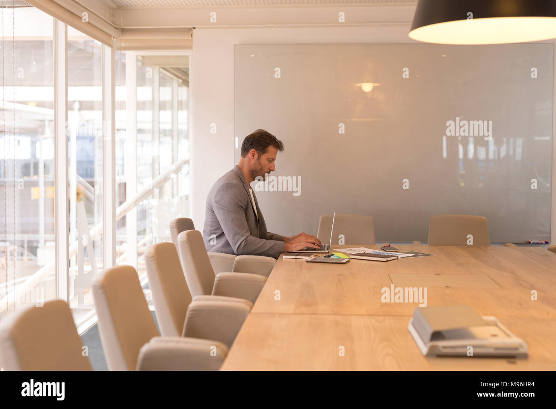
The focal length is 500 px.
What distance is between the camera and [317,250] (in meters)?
3.59

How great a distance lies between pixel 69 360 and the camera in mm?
1534

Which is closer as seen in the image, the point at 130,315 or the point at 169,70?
the point at 130,315

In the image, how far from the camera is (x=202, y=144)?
5281 mm

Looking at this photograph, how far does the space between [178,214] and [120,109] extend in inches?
50.7

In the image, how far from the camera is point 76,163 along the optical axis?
4.64 meters

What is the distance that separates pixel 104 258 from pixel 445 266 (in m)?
3.59

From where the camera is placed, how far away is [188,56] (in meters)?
5.44

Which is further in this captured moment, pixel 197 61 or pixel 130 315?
pixel 197 61

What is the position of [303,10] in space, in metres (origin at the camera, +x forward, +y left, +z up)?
(5.13, -0.27, 2.01)

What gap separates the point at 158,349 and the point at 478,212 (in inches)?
166

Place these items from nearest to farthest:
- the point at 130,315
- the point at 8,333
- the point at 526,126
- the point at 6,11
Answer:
1. the point at 8,333
2. the point at 130,315
3. the point at 6,11
4. the point at 526,126

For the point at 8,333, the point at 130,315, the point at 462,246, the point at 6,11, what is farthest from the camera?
the point at 462,246

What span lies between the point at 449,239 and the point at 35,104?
3.62 metres

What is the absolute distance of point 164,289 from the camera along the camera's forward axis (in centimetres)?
224

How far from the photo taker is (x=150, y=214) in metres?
5.51

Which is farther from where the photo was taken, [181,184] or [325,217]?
[181,184]

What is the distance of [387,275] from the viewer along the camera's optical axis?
2766 mm

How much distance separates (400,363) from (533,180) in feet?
14.1

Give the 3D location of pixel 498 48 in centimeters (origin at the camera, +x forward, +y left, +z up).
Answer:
(500, -223, 158)

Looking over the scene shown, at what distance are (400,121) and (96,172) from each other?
10.3 feet

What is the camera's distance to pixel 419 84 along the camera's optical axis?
5.04 metres
